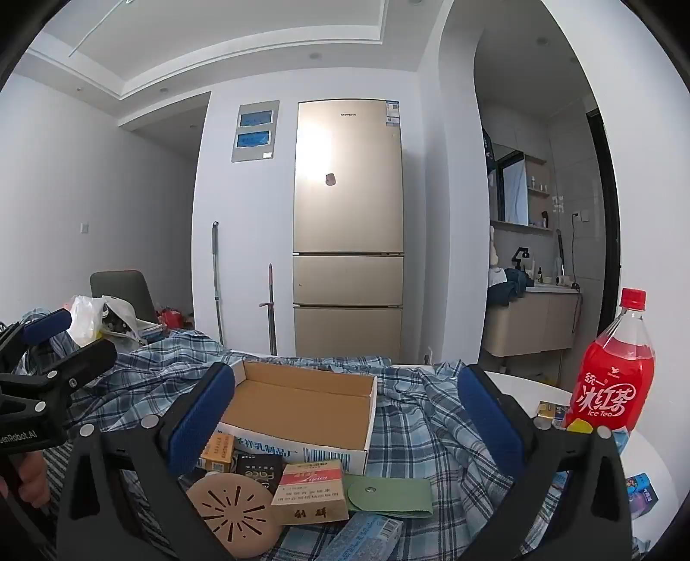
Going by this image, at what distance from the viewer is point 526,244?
163.2 cm

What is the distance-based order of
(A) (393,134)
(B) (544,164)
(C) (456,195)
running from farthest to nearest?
1. (B) (544,164)
2. (C) (456,195)
3. (A) (393,134)

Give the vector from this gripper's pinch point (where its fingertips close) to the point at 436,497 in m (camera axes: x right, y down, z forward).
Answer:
(0.088, 0.167, 0.058)

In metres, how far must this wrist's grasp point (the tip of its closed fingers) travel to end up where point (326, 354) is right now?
1.187

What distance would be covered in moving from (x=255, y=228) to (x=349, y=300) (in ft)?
2.979

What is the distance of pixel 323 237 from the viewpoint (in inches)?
47.59

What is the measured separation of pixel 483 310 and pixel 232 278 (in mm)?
1623

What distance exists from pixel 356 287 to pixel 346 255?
0.155 metres

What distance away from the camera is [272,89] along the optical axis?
5.152 ft

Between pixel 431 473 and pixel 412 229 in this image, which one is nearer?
pixel 431 473

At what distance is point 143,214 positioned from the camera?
2330 millimetres

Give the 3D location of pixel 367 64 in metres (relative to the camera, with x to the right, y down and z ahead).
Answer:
(0.179, -1.716, 1.486)

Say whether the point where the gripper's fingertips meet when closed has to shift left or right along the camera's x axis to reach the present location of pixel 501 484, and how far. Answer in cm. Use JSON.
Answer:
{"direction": "right", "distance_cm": 13.9}

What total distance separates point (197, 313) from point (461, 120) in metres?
2.205

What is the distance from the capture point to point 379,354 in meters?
1.265

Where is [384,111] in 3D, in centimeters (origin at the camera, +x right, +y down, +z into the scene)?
(20.5, -89.0, 111.6)

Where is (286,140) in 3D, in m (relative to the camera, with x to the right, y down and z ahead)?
(-0.408, -1.034, 1.627)

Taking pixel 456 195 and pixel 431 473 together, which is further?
pixel 456 195

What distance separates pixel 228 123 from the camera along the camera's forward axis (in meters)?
1.611

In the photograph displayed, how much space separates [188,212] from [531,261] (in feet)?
13.091

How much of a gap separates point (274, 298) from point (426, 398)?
152.8 centimetres

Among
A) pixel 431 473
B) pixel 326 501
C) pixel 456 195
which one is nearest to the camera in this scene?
pixel 326 501

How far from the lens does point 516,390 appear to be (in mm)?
387

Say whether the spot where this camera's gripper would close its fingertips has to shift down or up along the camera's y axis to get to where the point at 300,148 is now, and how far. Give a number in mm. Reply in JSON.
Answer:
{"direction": "up", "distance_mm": 719}

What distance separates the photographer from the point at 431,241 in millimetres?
1591

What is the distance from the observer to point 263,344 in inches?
71.33

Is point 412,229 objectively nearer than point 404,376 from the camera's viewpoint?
No
